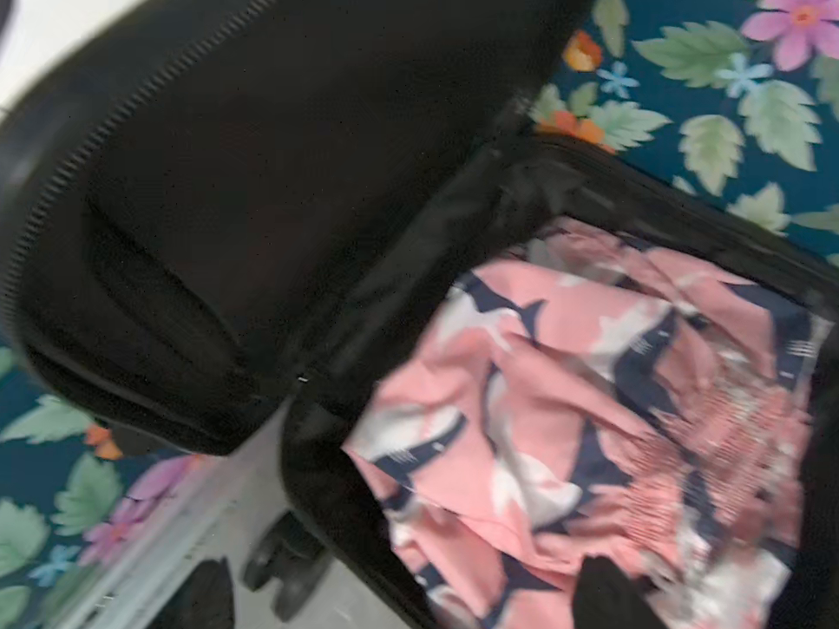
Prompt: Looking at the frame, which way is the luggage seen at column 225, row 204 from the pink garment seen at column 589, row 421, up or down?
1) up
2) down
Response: 1) up

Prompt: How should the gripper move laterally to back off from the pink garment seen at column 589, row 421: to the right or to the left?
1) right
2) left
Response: 2) left

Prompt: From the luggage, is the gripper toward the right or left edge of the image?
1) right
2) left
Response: 1) right

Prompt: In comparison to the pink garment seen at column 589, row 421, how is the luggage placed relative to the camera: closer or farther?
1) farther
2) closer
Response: 2) closer

